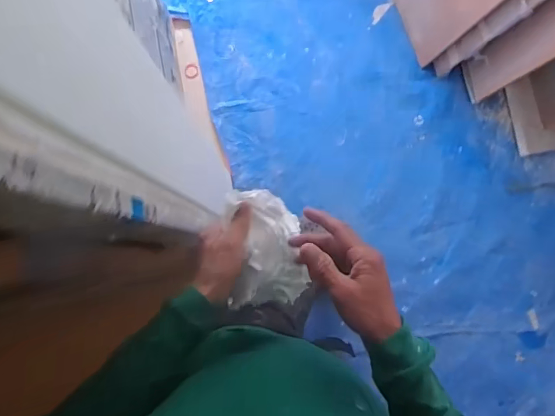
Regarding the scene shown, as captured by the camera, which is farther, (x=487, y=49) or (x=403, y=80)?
(x=403, y=80)

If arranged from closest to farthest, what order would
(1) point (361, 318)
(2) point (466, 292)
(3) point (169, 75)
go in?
(1) point (361, 318) < (3) point (169, 75) < (2) point (466, 292)

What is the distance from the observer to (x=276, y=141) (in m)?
1.606

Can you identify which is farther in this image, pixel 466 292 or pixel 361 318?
pixel 466 292

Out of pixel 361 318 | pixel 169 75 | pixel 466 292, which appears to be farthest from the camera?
pixel 466 292

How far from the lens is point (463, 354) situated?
1.526m

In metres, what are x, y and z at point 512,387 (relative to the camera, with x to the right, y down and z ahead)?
(0.790, 0.604, 1.496)

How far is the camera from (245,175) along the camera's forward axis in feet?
5.200

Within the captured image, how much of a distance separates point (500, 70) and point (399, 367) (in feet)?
4.393

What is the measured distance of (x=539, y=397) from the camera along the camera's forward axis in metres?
1.484

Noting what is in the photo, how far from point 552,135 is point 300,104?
2.917 ft

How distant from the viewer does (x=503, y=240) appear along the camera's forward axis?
5.079 ft

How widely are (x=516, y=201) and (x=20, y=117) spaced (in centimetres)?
161.7

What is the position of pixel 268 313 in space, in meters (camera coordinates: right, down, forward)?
(-0.016, 0.189, 0.792)

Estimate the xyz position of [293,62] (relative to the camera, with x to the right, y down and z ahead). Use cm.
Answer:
(5.9, -53.9, 164.1)

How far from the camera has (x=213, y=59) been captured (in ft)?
5.362

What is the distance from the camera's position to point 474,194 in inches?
61.45

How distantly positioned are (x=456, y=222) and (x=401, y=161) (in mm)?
288

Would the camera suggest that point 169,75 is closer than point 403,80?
Yes

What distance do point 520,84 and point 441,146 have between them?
340 millimetres

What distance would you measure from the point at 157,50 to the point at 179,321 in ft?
3.155

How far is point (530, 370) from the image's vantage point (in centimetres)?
150.2

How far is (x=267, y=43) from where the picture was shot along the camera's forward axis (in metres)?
1.658
